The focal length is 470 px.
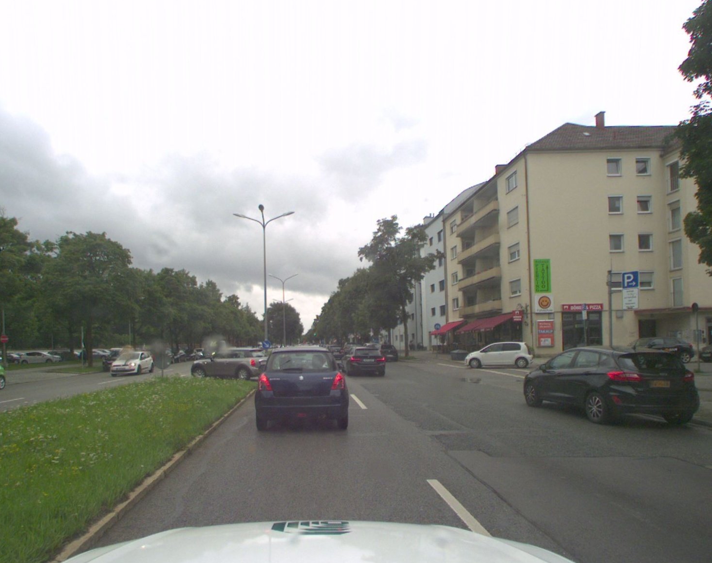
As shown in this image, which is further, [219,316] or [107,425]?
[219,316]

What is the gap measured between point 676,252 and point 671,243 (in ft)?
2.33

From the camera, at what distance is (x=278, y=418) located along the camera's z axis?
8.24 m

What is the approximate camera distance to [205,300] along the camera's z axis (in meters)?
62.4

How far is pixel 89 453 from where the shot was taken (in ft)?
16.0

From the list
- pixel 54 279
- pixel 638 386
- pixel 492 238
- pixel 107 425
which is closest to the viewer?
pixel 107 425

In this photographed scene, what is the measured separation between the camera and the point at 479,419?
30.7 ft

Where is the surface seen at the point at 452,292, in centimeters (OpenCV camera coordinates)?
(1017, 147, 5358)

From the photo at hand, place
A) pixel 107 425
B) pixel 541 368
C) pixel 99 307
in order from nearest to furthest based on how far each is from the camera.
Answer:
1. pixel 107 425
2. pixel 541 368
3. pixel 99 307

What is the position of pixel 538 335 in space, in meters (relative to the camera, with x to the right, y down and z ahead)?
(12.73, 3.92, 35.00)

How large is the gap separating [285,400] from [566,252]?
32874mm

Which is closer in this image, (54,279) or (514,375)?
(514,375)

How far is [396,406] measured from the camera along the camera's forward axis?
36.9 ft

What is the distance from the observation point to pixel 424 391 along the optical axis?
50.1 ft

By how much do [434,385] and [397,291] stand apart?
892 inches

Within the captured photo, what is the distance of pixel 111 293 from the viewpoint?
34474 millimetres

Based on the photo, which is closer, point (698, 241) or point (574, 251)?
point (698, 241)

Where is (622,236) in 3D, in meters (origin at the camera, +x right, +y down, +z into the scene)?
(18.81, -2.90, 37.08)

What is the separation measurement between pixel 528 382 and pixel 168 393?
30.3 feet

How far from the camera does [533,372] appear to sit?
11.6 m

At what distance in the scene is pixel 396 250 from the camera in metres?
42.1

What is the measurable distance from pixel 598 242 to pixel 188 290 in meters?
42.6

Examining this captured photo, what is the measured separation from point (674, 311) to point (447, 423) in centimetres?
3284
